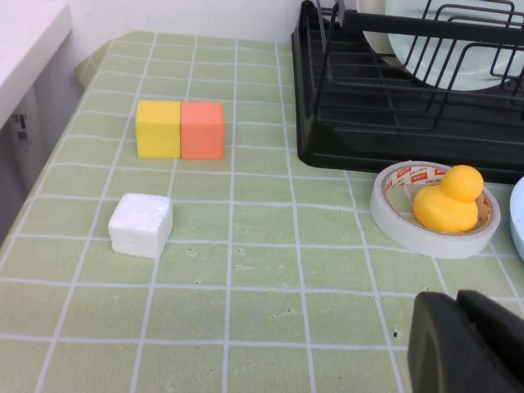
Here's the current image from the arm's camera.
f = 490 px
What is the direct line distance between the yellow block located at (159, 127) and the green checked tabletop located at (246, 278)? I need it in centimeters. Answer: approx. 15.2 centimetres
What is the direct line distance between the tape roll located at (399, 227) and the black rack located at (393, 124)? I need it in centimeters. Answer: approx. 13.1 centimetres
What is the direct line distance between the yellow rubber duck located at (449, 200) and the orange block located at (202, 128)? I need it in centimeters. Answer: approx. 19.8 centimetres
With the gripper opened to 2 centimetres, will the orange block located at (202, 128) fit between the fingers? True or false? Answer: false
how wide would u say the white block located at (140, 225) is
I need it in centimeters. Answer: approx. 4.2 centimetres
